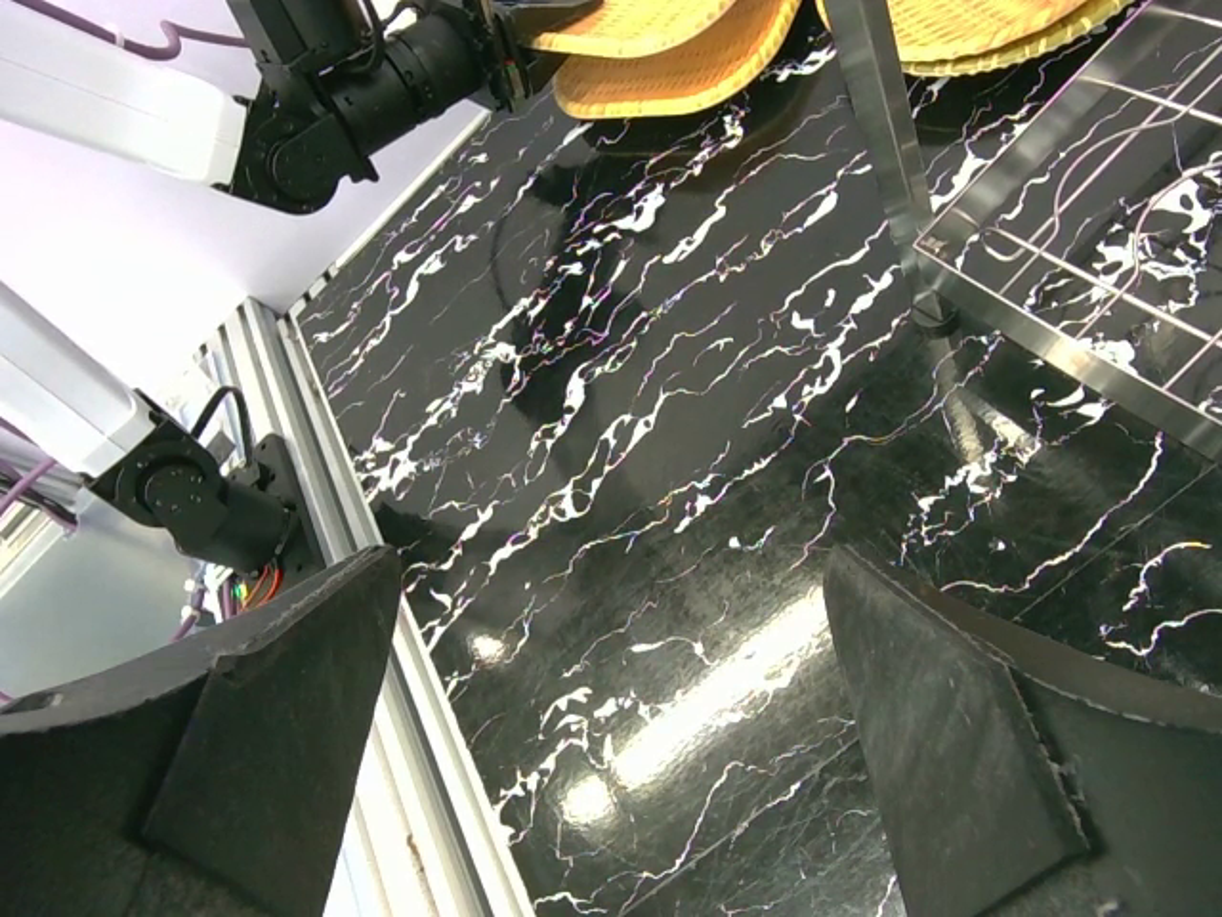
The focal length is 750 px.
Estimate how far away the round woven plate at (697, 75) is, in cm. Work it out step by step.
Real size: about 17.4 cm
Opposite edges: (564, 109), (788, 31)
Apparent size = sqrt((788 - 564)^2 + (109 - 31)^2) = 237 px
Distance from the camera = focal length * real size / apparent size = 750 * 17.4 / 237 = 55.1 cm
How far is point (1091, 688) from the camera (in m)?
0.076
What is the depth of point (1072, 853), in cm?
6.9
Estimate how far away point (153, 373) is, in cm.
77.8
